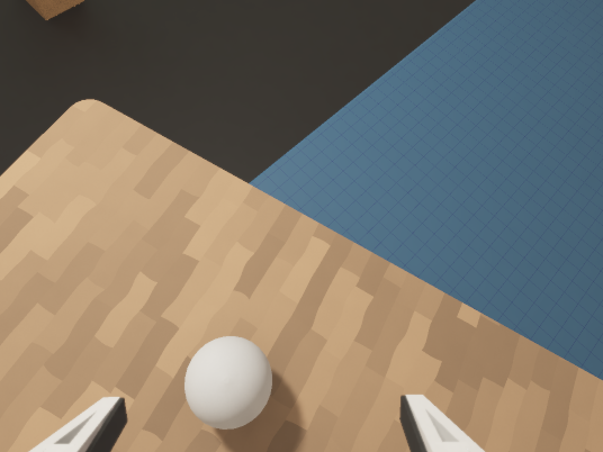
Taking depth into account, pixel x=80, y=130 and the ball at x=228, y=382 are 0.183 m apart.
Measured from the camera, pixel x=80, y=130 is 0.247 m away.
The camera depth at the ball at x=228, y=382 is 0.167 m.
From the lens, pixel x=216, y=151 is about 1.237 m away.
The estimated depth of pixel x=176, y=121 from the camera is 1.260 m.
From pixel x=216, y=151 to pixel x=331, y=390 it is 1.112 m.
